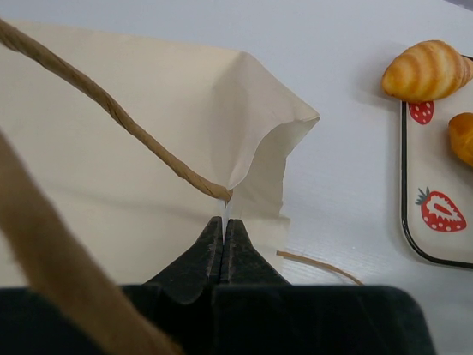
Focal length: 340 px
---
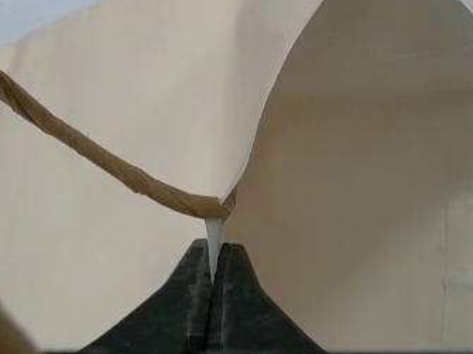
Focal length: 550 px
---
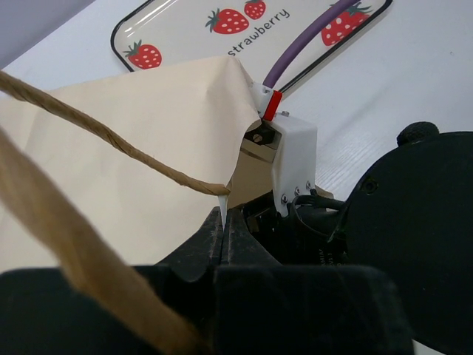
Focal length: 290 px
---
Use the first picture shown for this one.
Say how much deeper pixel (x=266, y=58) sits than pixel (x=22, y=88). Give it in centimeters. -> My estimate is 5.5 centimetres.
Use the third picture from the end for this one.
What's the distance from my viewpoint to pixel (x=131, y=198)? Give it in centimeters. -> 32.2 centimetres from the camera.
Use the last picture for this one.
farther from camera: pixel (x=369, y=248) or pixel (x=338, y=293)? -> Pixel (x=369, y=248), I'd say.
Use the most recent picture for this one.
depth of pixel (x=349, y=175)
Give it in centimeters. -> I'd estimate 34.1 centimetres.
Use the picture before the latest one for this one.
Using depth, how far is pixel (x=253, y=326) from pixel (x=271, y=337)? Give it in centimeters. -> Roughly 0.6 centimetres.
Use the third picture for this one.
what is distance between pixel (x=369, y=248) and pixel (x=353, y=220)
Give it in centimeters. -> About 1.1 centimetres apart.
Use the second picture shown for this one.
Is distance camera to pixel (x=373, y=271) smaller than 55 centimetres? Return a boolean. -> True
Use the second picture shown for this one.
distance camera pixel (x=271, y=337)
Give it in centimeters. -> Roughly 8.2 centimetres from the viewpoint.
